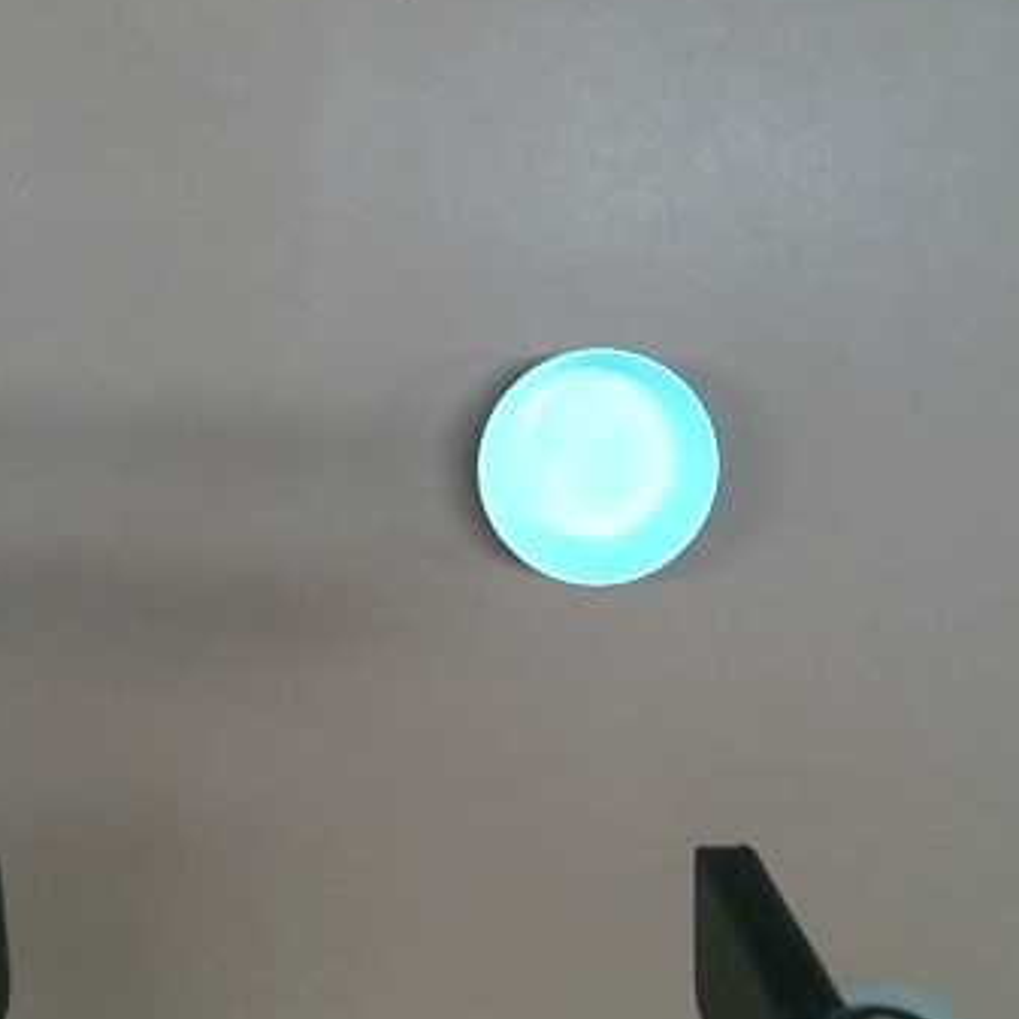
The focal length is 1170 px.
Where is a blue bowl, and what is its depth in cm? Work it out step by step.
Location: (597, 467)
Edge pixels: (479, 467), (718, 467)
Size in pixels = 718 - 479 = 239 px
Real size ≈ 12.3 cm
Depth = focal length * real size / size in pixels = 1170 * 12.3 / 239 = 60.2 cm
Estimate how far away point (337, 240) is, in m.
0.624
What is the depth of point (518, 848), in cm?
67.5
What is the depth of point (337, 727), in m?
0.668
